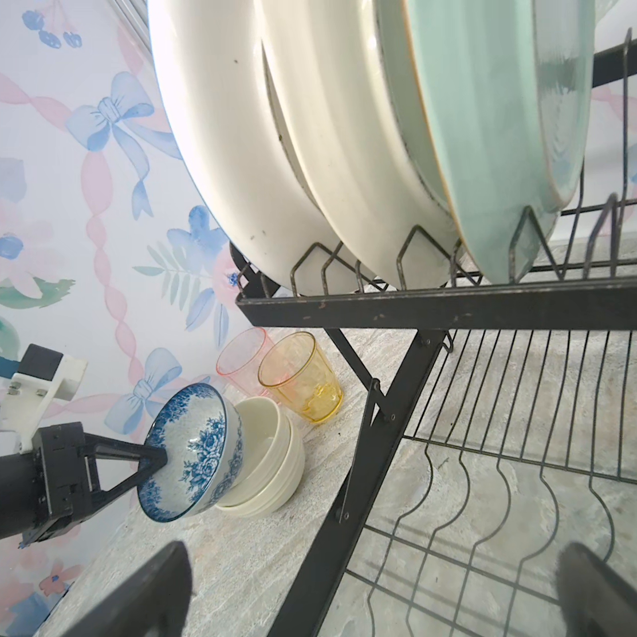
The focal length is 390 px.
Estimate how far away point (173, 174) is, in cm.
66.7
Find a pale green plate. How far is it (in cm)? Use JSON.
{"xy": [504, 55], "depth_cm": 10.5}
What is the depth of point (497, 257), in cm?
13.6
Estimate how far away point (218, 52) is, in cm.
15.6
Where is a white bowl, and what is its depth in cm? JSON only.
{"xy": [264, 421], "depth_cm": 43.8}
